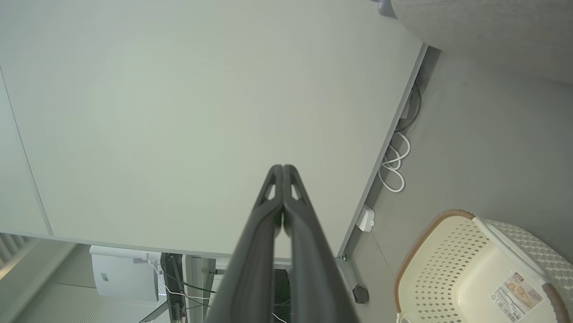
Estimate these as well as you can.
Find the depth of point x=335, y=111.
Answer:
Approximately 66.8 centimeters.
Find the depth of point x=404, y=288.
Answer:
Approximately 47.8 centimeters.
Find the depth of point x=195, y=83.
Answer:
Approximately 59.9 centimeters.
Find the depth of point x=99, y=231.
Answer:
Approximately 80.8 centimeters.
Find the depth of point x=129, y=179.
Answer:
Approximately 71.7 centimeters.
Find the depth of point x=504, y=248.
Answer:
Approximately 27.0 centimeters.
